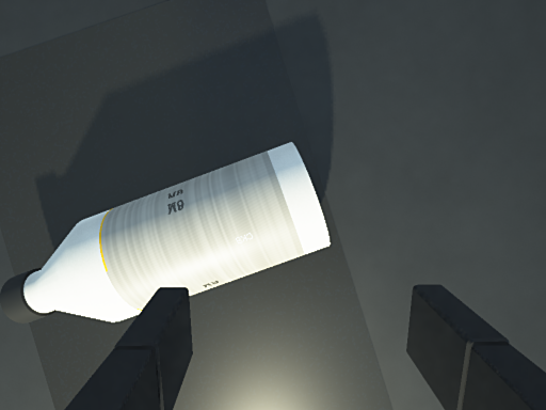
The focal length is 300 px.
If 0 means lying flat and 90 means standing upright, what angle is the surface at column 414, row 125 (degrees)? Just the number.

0

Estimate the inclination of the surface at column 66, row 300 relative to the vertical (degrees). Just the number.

56

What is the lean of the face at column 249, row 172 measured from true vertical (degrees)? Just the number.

48

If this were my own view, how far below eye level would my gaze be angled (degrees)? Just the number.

88

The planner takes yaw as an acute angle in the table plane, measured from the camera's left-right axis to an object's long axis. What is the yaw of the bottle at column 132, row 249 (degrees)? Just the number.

20

